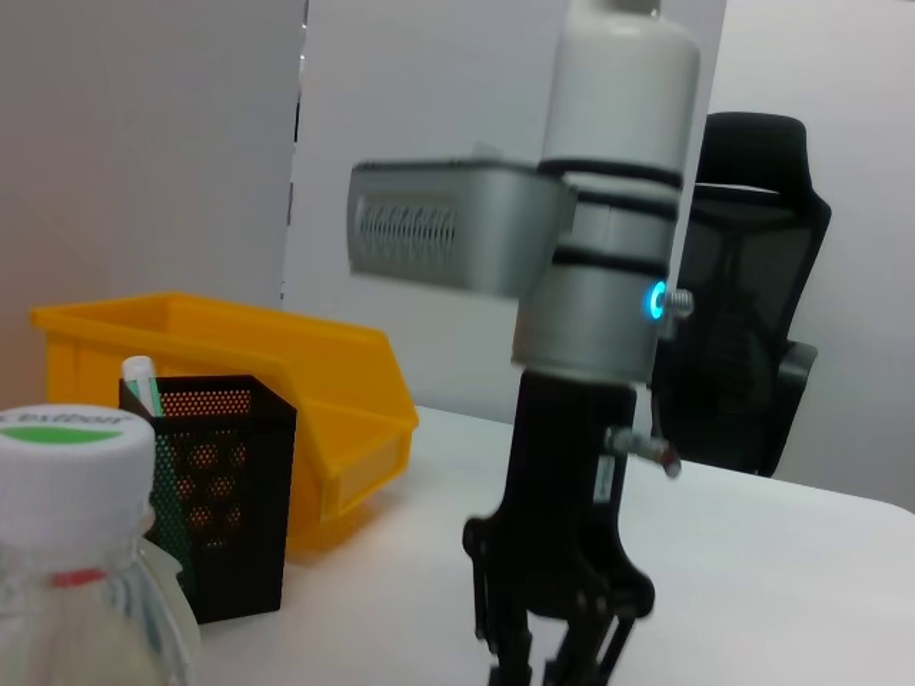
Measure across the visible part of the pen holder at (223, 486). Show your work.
True size ≈ 12.9 cm
Edge pixels: (206, 377), (209, 622)
Size in the image = √((209 - 206)² + (622 - 377)²) = 245 px
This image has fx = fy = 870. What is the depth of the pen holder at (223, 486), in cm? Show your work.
Depth = focal length · true size / size in the image = 870 · 12.9 / 245 = 45.8 cm
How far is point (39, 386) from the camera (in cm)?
62.3
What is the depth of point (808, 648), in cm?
48.7
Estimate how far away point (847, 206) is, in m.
2.39
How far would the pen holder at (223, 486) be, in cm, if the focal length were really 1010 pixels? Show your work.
Depth = focal length · true size / size in the image = 1010 · 12.9 / 245 = 53.2 cm
